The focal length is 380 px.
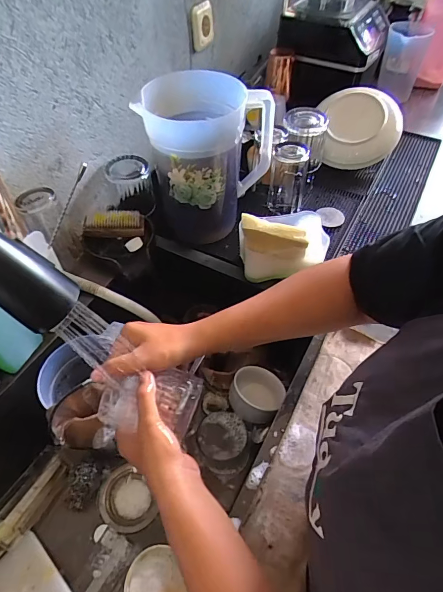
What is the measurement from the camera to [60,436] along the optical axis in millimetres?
495

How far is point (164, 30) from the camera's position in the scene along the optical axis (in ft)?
2.383

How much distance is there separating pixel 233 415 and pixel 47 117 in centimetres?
55.3

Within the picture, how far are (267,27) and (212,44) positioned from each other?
311 millimetres

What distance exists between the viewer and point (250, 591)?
301mm

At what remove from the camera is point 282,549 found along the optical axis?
407 millimetres

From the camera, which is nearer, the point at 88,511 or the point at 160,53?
the point at 88,511

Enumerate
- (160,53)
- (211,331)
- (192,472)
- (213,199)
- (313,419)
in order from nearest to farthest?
(192,472), (211,331), (313,419), (213,199), (160,53)

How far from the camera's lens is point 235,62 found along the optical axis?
3.454ft

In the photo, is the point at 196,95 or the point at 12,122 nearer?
the point at 12,122

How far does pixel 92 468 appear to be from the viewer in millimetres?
616

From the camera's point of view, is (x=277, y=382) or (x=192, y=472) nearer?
(x=192, y=472)

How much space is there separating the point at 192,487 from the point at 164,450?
43 millimetres

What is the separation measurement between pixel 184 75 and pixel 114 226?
0.898 ft

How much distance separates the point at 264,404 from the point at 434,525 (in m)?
0.476

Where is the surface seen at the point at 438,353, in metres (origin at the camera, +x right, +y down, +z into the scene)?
(0.151, 0.040, 0.262)

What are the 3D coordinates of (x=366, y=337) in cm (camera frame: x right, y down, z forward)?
(22.1, 6.3, 57.5)

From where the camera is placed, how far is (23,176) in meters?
0.578

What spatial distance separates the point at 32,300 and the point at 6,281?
23mm

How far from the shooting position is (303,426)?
49.2 centimetres

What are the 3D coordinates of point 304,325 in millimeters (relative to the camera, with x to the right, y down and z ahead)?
(98, 34, 442)

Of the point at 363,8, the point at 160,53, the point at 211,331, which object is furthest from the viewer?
the point at 363,8

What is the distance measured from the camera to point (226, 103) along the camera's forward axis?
64.3 cm
